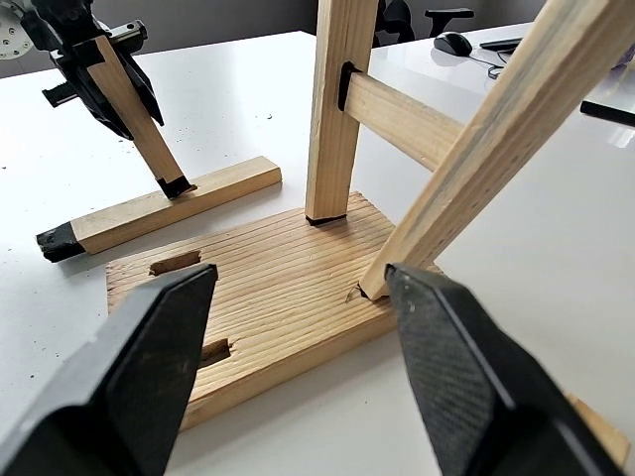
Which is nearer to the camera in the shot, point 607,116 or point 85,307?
point 85,307

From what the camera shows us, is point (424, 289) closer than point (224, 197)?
Yes

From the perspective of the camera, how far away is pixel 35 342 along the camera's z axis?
21.4 centimetres

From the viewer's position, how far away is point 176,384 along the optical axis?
0.07m

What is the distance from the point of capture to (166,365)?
0.231 ft

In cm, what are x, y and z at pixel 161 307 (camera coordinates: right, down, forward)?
(-3.5, 1.2, 6.9)

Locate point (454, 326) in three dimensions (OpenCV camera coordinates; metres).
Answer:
(0.030, 0.015, 0.063)

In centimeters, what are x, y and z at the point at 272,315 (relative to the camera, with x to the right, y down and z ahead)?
(-2.7, 4.1, 20.4)

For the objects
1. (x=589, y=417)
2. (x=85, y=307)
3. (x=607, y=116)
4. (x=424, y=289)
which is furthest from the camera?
(x=607, y=116)

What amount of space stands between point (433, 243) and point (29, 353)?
0.28m

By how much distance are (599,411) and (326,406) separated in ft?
0.56

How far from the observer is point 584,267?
0.26m

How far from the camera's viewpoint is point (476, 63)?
2.120 ft

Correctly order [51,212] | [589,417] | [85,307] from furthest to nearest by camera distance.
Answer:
[51,212] → [85,307] → [589,417]

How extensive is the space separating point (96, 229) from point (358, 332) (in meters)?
0.24

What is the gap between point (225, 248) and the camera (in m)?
0.25

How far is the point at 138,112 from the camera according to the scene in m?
0.26

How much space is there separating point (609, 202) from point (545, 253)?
131mm

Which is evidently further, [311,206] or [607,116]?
[607,116]

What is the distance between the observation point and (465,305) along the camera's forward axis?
0.223 feet

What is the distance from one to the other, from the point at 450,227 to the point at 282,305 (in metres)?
0.12

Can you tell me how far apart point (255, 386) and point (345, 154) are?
0.578ft

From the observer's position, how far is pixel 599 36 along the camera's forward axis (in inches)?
3.41
